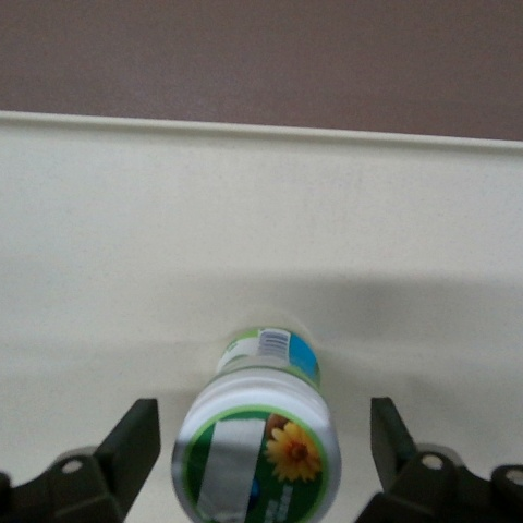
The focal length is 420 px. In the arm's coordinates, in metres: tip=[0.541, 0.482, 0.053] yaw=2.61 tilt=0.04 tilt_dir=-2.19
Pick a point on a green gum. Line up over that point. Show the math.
Green gum: at (257, 464)
Going straight down, the gripper lands at: (266, 406)
Error right in the image ≈ -0.001 m
Error up in the image ≈ -0.008 m
Image right, in the arm's axes = (cos(yaw), sin(yaw)) = (cos(2.61), sin(2.61)) = (-0.862, 0.507)
Image up, in the arm's axes = (-sin(yaw), cos(yaw)) = (-0.507, -0.862)
Move = error right × image right + error up × image up = -0.001 × (-0.862, 0.507) + (-0.008) × (-0.507, -0.862) = (0.005, 0.006) m
Goal = tip + move = (0.541, 0.482) + (0.005, 0.006) = (0.546, 0.488) m
Length of the move = √(0.005² + 0.006²) = 0.008 m
Lined up already (within 0.02 m)? 0.008 < 0.02, so yes
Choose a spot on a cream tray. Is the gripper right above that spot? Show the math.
Cream tray: at (462, 272)
Going straight down, the gripper lands at: (266, 406)
Error right in the image ≈ 0.095 m
Error up in the image ≈ 0.041 m
Image right, in the arm's axes = (cos(yaw), sin(yaw)) = (cos(2.61), sin(2.61)) = (-0.862, 0.507)
Image up, in the arm's axes = (-sin(yaw), cos(yaw)) = (-0.507, -0.862)
Move = error right × image right + error up × image up = 0.095 × (-0.862, 0.507) + 0.041 × (-0.507, -0.862) = (-0.103, 0.013) m
Goal = tip + move = (0.541, 0.482) + (-0.103, 0.013) = (0.438, 0.495) m
Length of the move = √((-0.103)² + 0.013²) = 0.104 m
Lined up (within 0.02 m)? 0.104 ≥ 0.02, so no
